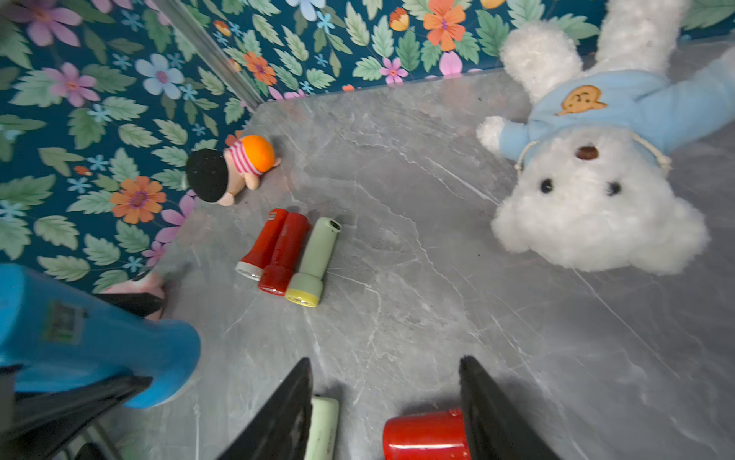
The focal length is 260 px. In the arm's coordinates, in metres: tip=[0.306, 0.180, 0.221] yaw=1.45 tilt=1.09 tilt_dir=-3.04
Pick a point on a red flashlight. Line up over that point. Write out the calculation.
Red flashlight: pixel (279, 270)
Where the gripper would land: (463, 395)
Offset right in the image ≈ -0.233 m
Offset up in the image ≈ 0.144 m
Image right, in the arm's axes = (cos(yaw), sin(yaw)) = (cos(1.45), sin(1.45)) = (0.121, 0.993)
Image up, in the arm's axes = (-sin(yaw), cos(yaw)) = (-0.993, 0.121)
Move = offset right · image right + offset up · image up = -0.233 · (0.121, 0.993) + 0.144 · (-0.993, 0.121) = (-0.171, -0.214) m
New position = tip + move = (0.306, 0.180) + (-0.171, -0.214) = (0.135, -0.034) m
Length of the move = √((-0.171)² + (-0.214)²) = 0.274 m
Already lined up (within 0.02 m)? 0.274 ≥ 0.02, so no
